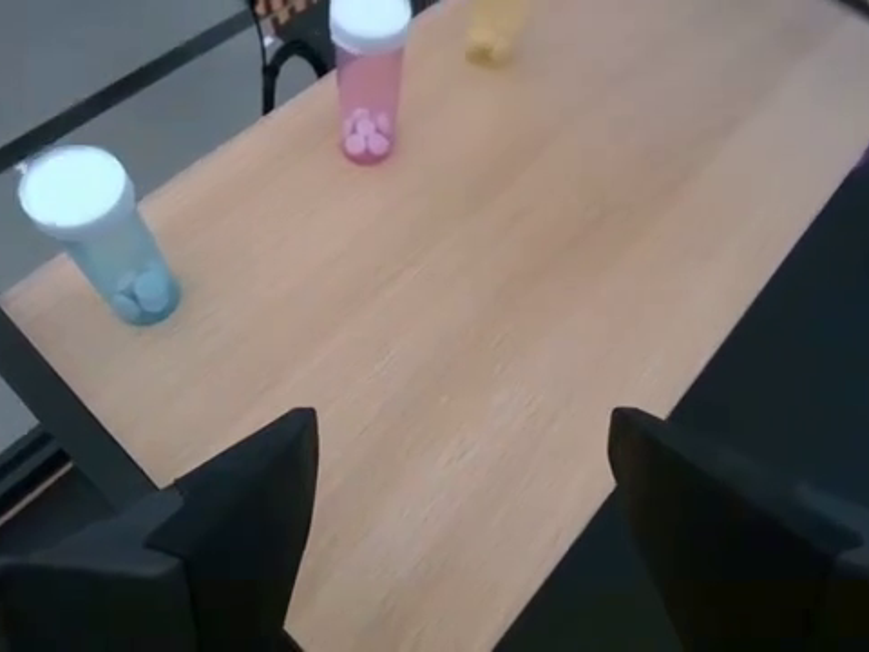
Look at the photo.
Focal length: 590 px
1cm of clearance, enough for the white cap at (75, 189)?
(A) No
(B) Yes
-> A
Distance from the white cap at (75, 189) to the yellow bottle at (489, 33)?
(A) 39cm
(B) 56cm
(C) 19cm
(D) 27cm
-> C
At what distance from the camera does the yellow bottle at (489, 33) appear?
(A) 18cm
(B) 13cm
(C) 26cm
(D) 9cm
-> C
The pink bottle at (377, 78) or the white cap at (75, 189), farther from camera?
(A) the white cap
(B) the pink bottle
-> B
